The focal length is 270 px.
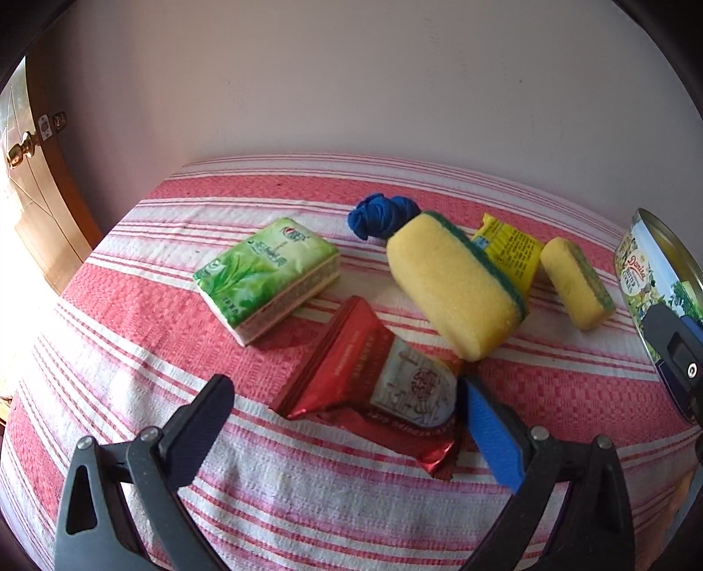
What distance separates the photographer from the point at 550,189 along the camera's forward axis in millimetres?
259

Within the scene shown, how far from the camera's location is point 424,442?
0.083 m

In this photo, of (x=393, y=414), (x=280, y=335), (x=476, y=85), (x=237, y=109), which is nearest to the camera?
(x=393, y=414)

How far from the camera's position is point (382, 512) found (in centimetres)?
8.2

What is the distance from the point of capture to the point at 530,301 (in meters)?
0.145

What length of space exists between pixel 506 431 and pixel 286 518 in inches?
3.49

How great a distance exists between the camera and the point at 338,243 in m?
0.182

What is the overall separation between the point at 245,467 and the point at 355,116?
339 mm

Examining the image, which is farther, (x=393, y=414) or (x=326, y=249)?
(x=326, y=249)

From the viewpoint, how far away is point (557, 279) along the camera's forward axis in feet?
0.425

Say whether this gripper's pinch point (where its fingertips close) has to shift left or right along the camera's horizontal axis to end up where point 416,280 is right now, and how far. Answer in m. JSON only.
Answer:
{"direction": "right", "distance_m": 0.030}

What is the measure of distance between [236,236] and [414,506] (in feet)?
0.673

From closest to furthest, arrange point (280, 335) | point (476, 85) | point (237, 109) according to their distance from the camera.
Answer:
point (280, 335) < point (476, 85) < point (237, 109)

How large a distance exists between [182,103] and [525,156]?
0.473 metres

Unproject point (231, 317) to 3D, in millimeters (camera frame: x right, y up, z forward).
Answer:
(-50, -8, 113)

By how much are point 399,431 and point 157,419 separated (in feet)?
0.385

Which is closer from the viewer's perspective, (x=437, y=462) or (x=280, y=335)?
(x=437, y=462)

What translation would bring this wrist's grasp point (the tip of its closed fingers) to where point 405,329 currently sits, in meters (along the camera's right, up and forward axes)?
(0.032, 0.019, 0.007)

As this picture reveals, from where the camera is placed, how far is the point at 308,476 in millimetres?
93

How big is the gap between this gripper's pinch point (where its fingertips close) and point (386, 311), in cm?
4.0

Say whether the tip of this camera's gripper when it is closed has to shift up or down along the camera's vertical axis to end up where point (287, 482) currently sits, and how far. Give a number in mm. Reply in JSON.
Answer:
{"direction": "down", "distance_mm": 40}

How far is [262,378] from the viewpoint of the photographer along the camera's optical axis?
12.2 cm

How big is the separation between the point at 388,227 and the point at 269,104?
0.830 ft

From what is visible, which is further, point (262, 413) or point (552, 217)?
point (552, 217)

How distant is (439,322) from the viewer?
11.0 centimetres

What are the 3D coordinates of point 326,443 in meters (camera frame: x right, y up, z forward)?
(-0.008, -0.061, 0.102)

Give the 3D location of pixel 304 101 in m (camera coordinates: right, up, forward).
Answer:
(-0.048, 0.237, 0.258)
